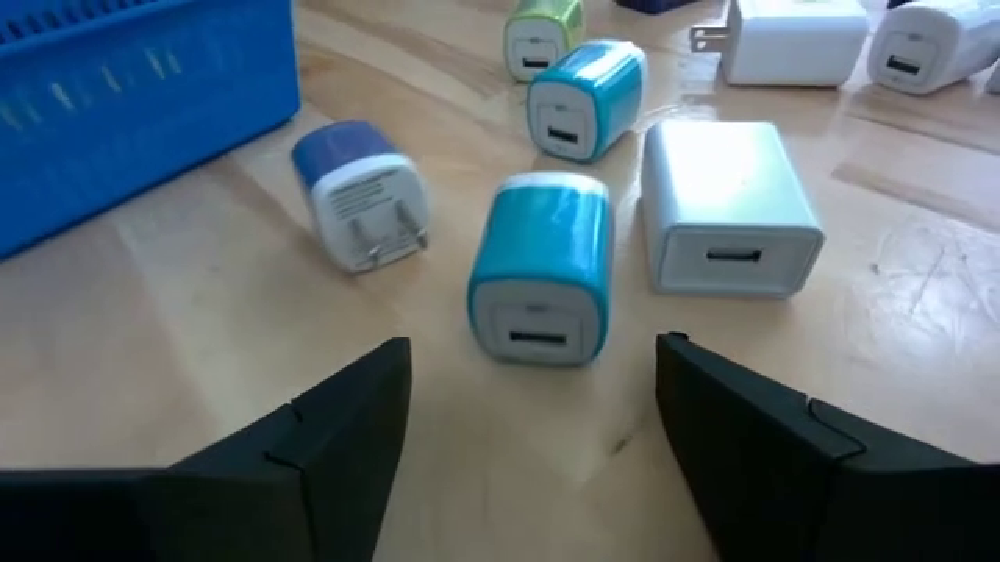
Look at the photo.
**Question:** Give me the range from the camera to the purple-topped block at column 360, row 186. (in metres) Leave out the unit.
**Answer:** 0.128

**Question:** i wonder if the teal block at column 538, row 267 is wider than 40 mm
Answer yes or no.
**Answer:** No

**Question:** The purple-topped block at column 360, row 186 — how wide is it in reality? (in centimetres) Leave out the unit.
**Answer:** 2.9

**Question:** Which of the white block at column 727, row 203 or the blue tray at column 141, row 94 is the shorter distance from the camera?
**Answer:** white block

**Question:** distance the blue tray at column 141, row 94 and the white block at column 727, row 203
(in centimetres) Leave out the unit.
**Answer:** 18.2

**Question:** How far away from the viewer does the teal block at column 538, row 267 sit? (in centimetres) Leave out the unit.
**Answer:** 9.8

